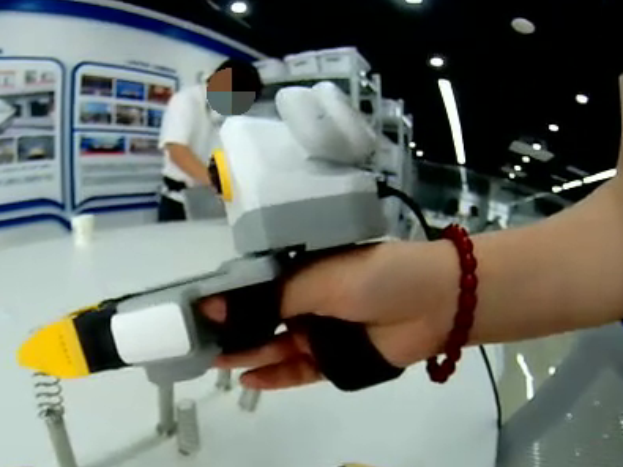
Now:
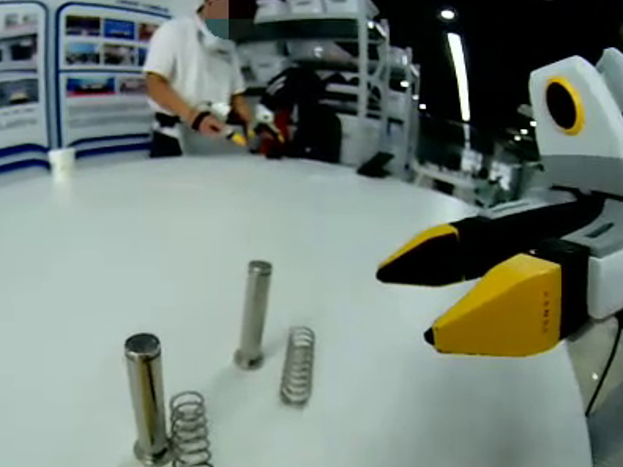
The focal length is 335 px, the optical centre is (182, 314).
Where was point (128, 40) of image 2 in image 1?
[138, 101]
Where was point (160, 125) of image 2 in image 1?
[168, 189]
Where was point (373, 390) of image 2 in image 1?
[301, 402]
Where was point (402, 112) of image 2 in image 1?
[396, 164]
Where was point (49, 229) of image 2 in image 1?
[82, 292]
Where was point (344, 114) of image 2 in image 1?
hidden
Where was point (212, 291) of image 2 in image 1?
hidden
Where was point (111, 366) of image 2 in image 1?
[140, 387]
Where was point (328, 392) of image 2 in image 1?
[271, 402]
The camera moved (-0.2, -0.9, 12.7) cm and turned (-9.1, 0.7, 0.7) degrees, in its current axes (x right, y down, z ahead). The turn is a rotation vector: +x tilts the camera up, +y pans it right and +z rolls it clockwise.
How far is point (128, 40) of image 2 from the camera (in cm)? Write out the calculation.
Same point in image 1: (138, 101)
Lens distortion: too large to triangulate
Depth ≈ 181.4 cm
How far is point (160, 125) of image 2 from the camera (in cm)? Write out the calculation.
Same point in image 1: (168, 189)
Lens distortion: too large to triangulate
Depth ≈ 127.5 cm
